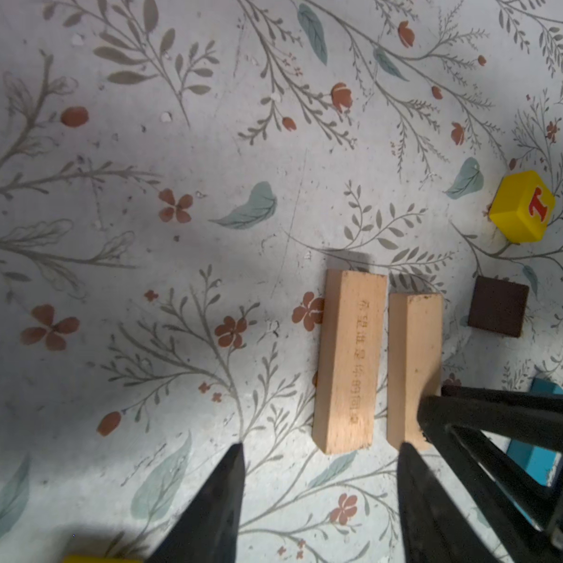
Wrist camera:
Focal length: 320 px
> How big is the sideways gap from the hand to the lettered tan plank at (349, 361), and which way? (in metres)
right 0.014 metres
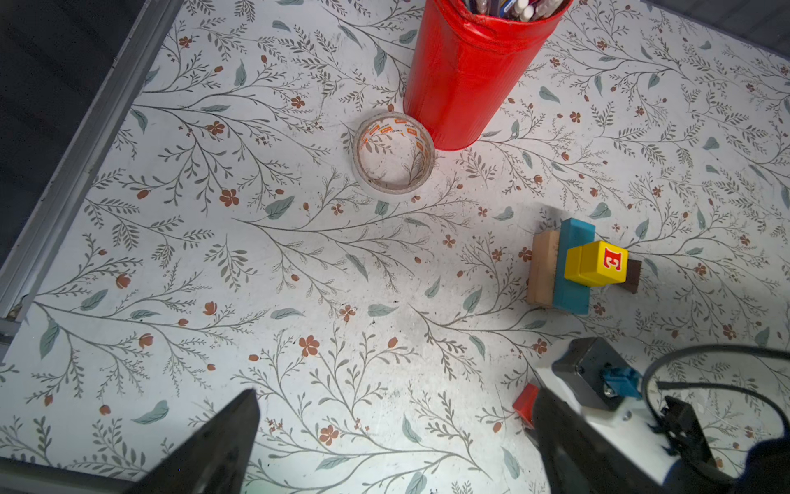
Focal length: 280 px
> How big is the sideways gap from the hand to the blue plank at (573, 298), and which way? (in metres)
right 0.180 metres
